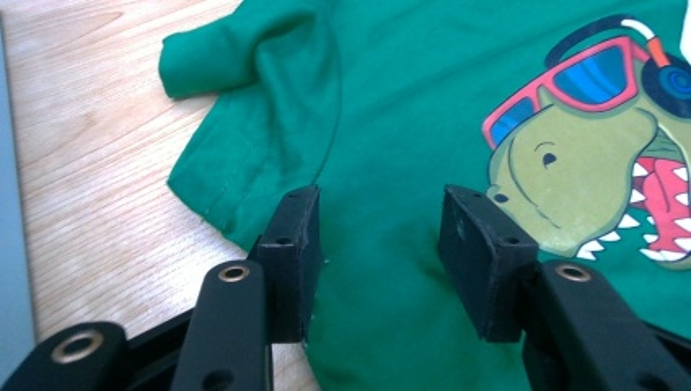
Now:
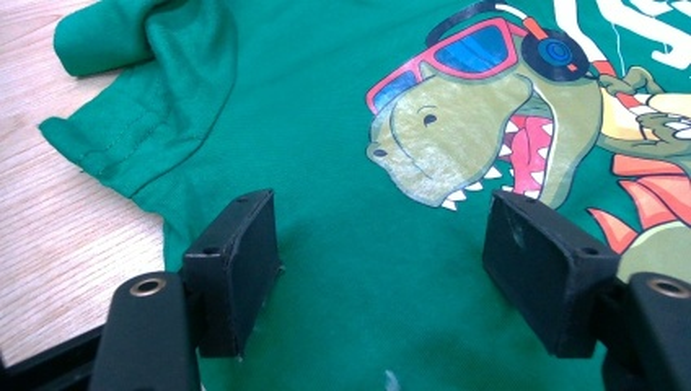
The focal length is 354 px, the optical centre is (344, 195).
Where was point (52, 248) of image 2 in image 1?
[128, 247]
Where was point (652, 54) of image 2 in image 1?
out of view
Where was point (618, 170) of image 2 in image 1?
out of view
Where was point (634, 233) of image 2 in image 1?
out of view
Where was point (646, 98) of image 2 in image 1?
out of view
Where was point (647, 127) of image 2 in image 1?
out of view
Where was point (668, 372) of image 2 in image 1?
on the gripper
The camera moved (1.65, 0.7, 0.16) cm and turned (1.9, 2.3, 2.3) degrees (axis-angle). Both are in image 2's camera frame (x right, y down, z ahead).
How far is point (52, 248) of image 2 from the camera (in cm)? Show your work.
Same point in image 1: (128, 247)
Lens distortion: small
Without the rotation = (128, 247) rotated by (-1.9, -2.3, -2.3) degrees = (109, 270)
Disparity in x = 109 − 52 = 57 px
Pixels from centre = 109 − 344 = -235 px
Depth = (focal length × move right − pixels from centre × move ahead) / disparity = (354 × 1.65 − (-235) × 0.16) / 57 = (584.1 − (-37.6)) / 57 = 621.7 / 57 = 10.9 cm
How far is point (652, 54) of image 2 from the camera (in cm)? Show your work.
Same point in image 1: out of view, so can't triangulate
Depth by eye ≈ 14.8 cm
